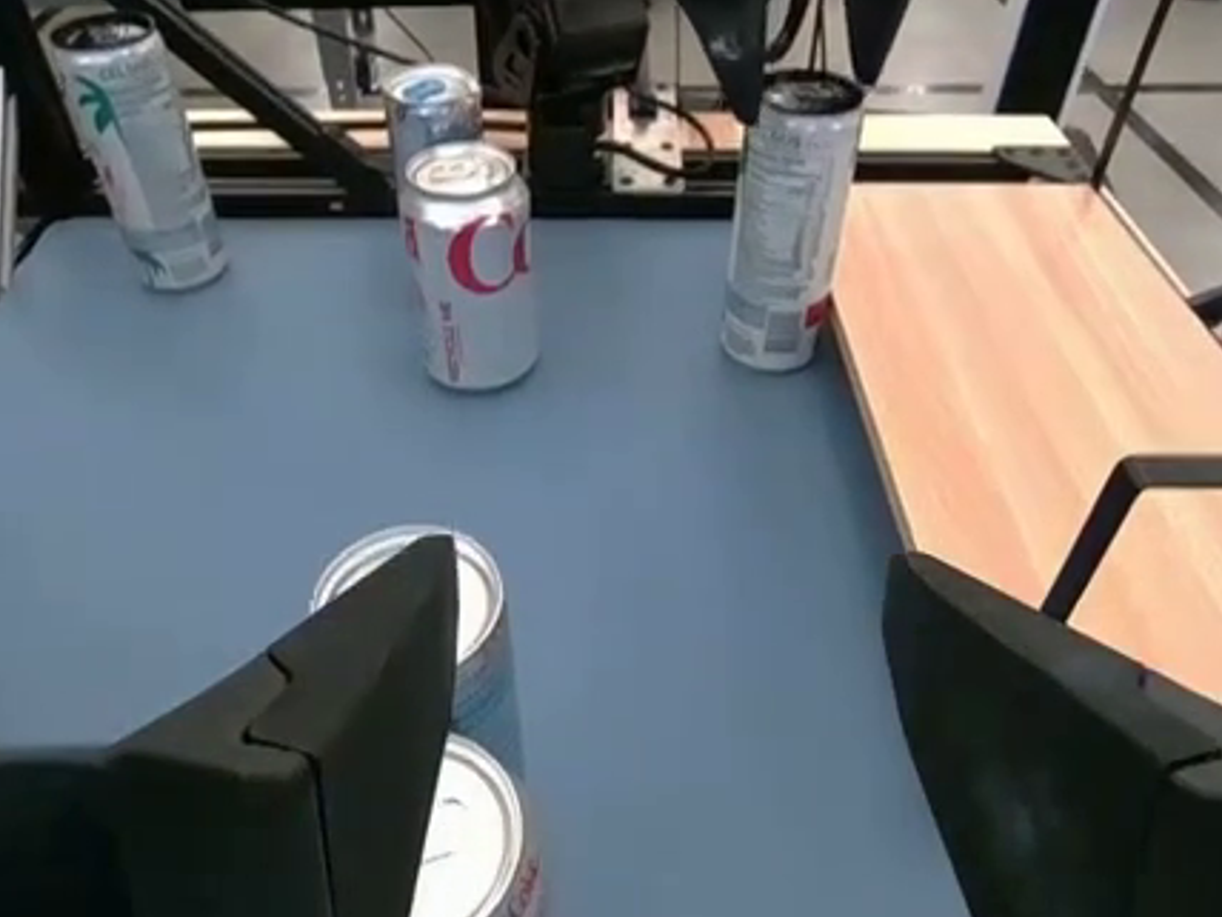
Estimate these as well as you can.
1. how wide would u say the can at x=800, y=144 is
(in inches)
2.2
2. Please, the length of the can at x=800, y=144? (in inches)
6.4
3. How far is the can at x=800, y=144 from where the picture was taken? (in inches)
17.5
